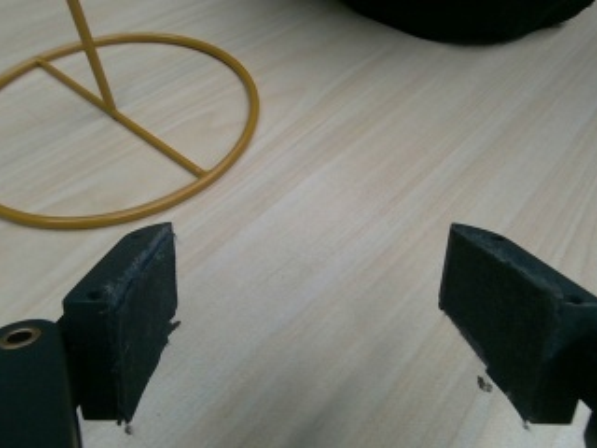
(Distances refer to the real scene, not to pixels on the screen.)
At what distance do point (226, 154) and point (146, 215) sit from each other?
0.05 meters

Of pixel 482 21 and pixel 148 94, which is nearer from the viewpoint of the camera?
pixel 148 94

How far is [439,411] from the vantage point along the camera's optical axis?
0.442 ft

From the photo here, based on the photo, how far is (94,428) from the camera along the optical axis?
4.53 inches

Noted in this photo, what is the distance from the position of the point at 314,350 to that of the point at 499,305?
0.251 ft

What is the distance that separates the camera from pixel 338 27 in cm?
28.4

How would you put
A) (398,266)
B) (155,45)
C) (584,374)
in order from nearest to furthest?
(584,374) < (398,266) < (155,45)

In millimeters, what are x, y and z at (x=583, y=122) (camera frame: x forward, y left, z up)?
(232, -157, 56)

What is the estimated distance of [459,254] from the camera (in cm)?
9.6

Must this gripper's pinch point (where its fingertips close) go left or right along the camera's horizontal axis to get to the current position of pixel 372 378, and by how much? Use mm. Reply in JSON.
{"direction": "right", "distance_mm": 22}

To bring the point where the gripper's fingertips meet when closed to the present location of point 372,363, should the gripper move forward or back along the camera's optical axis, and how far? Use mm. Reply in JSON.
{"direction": "forward", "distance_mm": 29}

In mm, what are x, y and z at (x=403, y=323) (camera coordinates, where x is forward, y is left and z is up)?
(153, -39, -37)

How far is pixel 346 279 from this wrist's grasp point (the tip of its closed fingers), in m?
0.05

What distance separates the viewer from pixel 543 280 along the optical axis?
0.07m

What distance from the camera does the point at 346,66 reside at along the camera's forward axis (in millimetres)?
254

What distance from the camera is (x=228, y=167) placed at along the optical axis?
7.70 inches

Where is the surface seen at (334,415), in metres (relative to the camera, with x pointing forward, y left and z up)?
(0.132, -0.012, -0.062)

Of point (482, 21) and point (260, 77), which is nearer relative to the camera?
point (260, 77)

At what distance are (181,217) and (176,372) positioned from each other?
0.223 ft

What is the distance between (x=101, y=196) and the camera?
18.3 centimetres

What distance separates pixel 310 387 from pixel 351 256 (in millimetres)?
56

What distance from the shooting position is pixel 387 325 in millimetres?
152

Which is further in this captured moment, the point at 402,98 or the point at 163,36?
the point at 163,36

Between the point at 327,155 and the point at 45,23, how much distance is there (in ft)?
0.75

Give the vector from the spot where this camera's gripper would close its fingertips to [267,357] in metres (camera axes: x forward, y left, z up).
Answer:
(0.028, 0.014, -0.039)

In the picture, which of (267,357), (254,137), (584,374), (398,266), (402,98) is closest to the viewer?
(584,374)

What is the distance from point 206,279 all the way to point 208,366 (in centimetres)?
3.5
